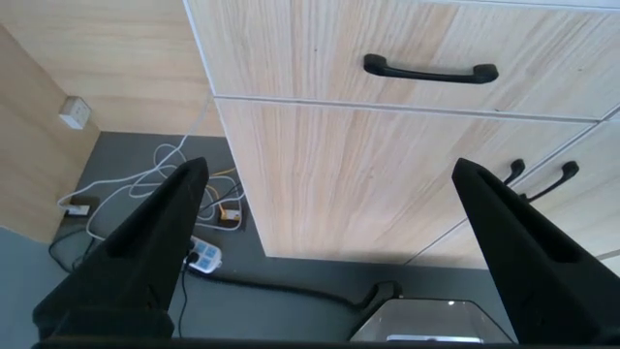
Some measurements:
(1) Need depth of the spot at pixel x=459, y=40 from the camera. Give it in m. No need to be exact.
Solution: 0.29 metres
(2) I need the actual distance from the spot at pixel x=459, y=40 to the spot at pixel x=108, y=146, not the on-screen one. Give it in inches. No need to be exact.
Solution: 48 inches
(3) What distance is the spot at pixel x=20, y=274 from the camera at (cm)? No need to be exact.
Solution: 98 centimetres
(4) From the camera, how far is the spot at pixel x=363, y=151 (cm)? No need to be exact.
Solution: 46 centimetres
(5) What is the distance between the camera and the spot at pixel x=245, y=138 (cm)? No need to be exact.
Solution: 44 centimetres
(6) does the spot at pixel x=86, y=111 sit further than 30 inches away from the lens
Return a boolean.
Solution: true
